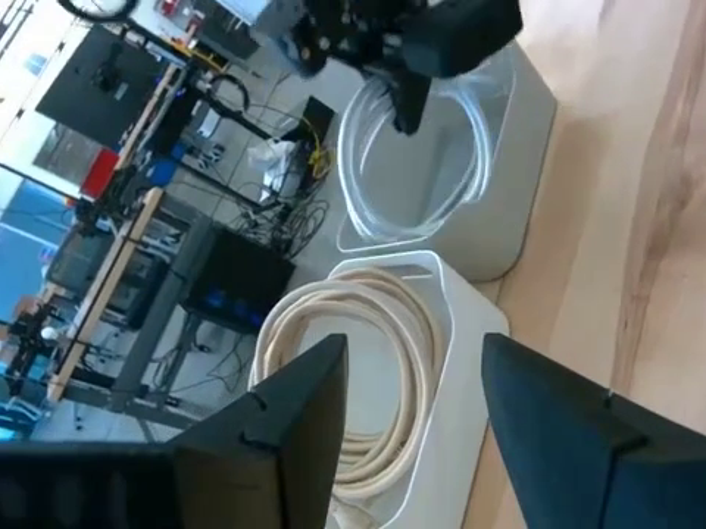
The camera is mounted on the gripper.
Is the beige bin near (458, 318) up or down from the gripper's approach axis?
down

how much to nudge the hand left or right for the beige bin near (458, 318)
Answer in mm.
right by 46mm

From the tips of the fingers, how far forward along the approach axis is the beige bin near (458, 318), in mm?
170mm

